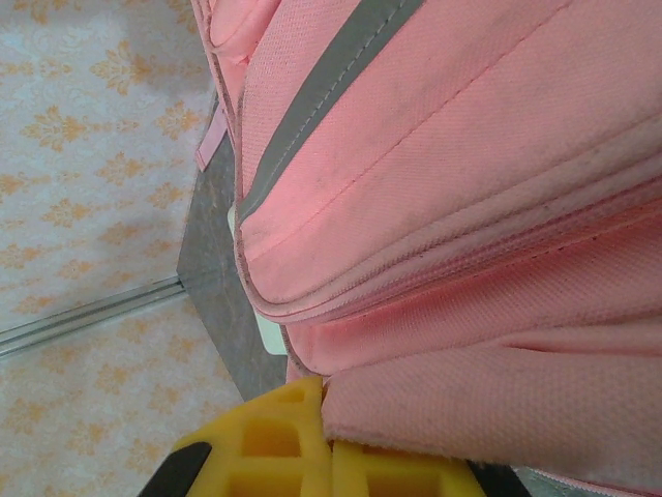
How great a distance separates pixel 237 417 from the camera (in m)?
0.07

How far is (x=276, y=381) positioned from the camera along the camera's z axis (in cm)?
55.6

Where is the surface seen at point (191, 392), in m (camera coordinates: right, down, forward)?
(-0.262, 0.270, 0.736)

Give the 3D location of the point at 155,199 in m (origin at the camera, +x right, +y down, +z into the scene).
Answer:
(-0.255, -0.065, 0.573)

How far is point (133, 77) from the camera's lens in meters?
0.40

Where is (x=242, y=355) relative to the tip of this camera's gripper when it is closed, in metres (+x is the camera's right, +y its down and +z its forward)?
(-0.143, 0.135, 0.530)

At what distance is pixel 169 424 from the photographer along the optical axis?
69.4cm

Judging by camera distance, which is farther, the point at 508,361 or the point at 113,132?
the point at 113,132

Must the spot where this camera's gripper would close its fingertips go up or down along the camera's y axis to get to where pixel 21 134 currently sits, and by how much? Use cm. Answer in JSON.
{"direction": "up", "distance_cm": 14.2}

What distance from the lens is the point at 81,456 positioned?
2.036 feet

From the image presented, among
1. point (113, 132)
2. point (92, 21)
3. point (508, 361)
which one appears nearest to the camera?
point (508, 361)

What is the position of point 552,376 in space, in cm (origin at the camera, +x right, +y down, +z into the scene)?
(3.1, 1.8, 5.6)

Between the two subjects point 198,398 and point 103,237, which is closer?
point 103,237

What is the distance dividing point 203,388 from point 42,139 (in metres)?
0.51

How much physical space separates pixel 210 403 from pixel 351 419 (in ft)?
2.50

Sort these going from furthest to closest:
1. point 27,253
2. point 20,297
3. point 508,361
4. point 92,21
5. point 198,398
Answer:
point 198,398
point 20,297
point 27,253
point 92,21
point 508,361

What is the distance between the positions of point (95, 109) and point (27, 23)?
0.322ft

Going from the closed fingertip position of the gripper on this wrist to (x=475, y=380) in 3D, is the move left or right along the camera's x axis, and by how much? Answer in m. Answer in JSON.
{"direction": "right", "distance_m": 0.021}

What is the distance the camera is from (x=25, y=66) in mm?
339

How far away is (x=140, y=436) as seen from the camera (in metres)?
0.67

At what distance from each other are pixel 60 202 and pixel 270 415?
528 mm

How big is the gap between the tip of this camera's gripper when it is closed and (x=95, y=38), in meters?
0.39

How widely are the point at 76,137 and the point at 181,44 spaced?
149 millimetres

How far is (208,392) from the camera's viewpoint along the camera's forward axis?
0.75m

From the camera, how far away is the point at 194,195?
0.59 meters

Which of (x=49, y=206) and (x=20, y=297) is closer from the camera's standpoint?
(x=49, y=206)

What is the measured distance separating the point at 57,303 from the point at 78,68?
1.491ft
